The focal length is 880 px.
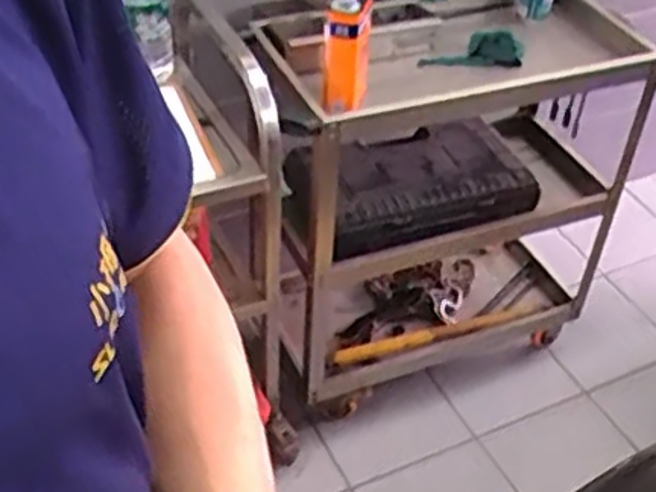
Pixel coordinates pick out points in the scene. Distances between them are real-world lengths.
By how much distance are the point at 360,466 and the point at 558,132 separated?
2.854ft

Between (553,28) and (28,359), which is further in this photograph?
(553,28)

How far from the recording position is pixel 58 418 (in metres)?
0.305

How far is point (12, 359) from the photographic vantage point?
279mm

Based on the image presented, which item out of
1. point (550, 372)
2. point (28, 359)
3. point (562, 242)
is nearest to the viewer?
point (28, 359)

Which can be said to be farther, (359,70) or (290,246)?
(290,246)

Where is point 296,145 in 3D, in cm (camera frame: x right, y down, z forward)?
(-6.2, -20.3, 177.9)

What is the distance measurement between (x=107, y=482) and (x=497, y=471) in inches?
64.12

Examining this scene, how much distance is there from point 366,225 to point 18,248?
142.7cm

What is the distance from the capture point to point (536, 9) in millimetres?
1780

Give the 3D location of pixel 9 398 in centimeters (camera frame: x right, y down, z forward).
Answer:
(-9.9, 4.8, 27.9)

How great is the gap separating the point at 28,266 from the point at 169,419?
0.206 meters

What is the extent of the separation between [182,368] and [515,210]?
4.520 ft

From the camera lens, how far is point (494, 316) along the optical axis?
6.847ft

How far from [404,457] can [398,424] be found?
79mm

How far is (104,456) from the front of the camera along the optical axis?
0.354 meters

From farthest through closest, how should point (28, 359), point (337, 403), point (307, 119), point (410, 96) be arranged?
1. point (337, 403)
2. point (410, 96)
3. point (307, 119)
4. point (28, 359)

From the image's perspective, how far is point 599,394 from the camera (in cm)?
205.3

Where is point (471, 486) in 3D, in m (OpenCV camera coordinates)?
(0.301, 0.504, 1.835)

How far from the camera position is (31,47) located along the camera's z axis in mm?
324

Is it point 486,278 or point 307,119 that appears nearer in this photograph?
point 307,119

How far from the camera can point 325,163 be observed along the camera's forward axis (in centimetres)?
147.9

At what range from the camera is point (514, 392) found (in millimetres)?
2051
